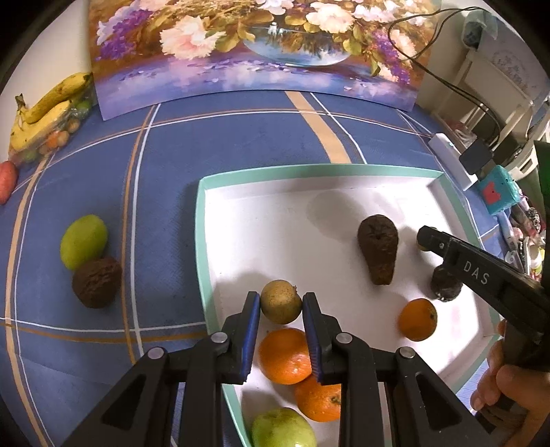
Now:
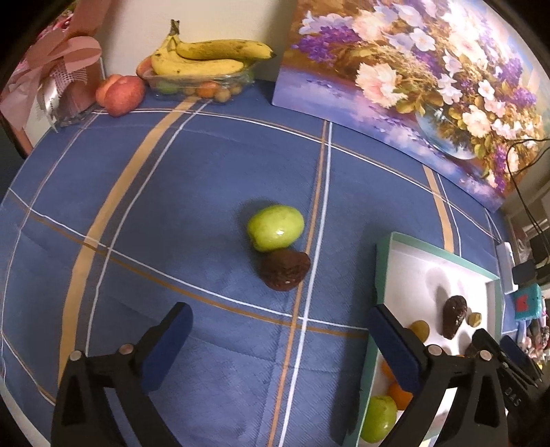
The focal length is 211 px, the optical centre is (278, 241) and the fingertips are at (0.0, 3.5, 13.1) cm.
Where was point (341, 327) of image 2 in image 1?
[180, 327]
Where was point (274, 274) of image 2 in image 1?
[83, 292]
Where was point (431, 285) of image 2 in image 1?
[324, 219]
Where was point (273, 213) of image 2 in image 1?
[69, 231]
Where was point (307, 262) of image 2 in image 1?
[109, 266]
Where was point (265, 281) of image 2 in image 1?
[82, 302]
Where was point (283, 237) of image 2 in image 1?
[80, 250]
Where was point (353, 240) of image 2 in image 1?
[173, 213]
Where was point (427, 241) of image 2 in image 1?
[289, 163]
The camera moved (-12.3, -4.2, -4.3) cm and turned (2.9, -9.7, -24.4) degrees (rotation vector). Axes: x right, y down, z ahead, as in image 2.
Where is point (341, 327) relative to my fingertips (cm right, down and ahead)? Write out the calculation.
Match in image 1: (180, 327)
Lens distortion: too large to triangulate
Depth ≈ 17.8 cm
Right of the camera ≈ 5.9 cm
Down from the camera ≈ 7.9 cm
From the fingertips = (right, down, depth) − fingertips = (5.9, 7.9, 17.8) − (0.0, 3.5, 13.1) = (5.9, 4.4, 4.7) cm
Between the fingers? no
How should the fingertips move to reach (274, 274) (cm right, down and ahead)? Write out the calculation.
Match in image 1: (83, 292)
Lens distortion: too large to triangulate
Depth ≈ 16.2 cm
Right of the camera = (x − centre x) × depth ÷ focal length = (274 − 278) × 16.2 ÷ 211 = -0.3 cm
Down from the camera = (y − centre y) × depth ÷ focal length = (274 − 241) × 16.2 ÷ 211 = 2.5 cm
From the fingertips = (right, down, depth) − fingertips = (-0.3, 2.5, 16.2) − (0.0, 3.5, 13.1) = (-0.3, -1.0, 3.1) cm
Between the fingers? no
